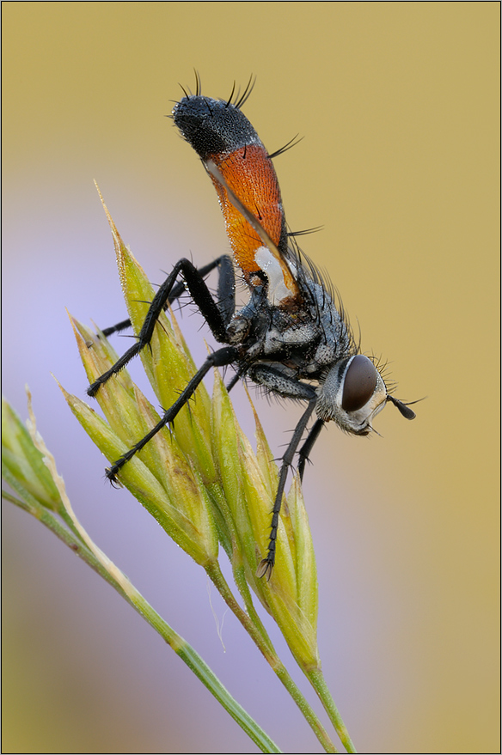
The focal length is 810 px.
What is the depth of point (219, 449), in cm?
1.6
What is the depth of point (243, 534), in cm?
1.6
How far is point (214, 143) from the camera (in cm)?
2.1
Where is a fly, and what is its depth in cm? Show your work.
Location: (277, 302)
Edge pixels: (198, 79), (270, 574)
Size in pixels = sqrt((270 - 198)**2 + (574 - 79)**2) = 500 px
True size ~ 1.3 cm
Distance = focal length * true size / size in pixels = 810 * 1.3 / 500 = 2.1 cm
